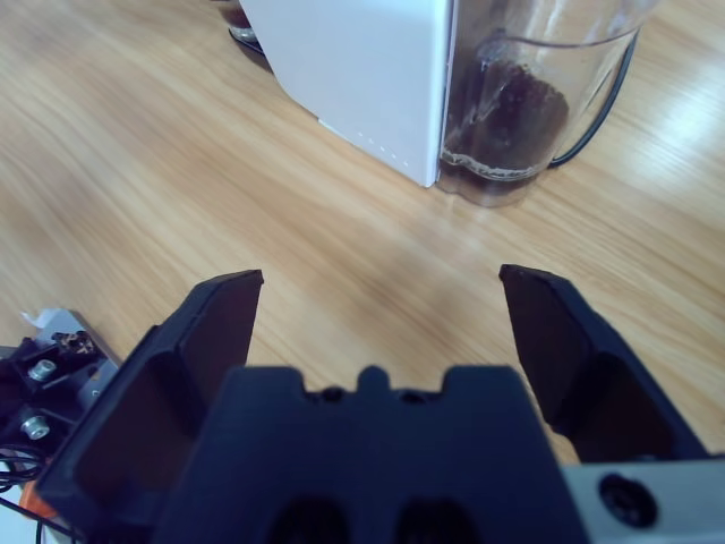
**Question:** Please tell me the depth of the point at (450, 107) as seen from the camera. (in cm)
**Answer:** 19.2 cm

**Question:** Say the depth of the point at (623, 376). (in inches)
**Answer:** 2.8 in

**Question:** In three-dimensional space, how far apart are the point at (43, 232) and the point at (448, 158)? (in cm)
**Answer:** 37.9 cm

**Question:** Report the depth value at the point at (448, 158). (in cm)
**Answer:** 23.1 cm

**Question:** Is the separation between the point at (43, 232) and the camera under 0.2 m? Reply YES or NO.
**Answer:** NO

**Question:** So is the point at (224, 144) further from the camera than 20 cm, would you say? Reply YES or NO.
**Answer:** YES

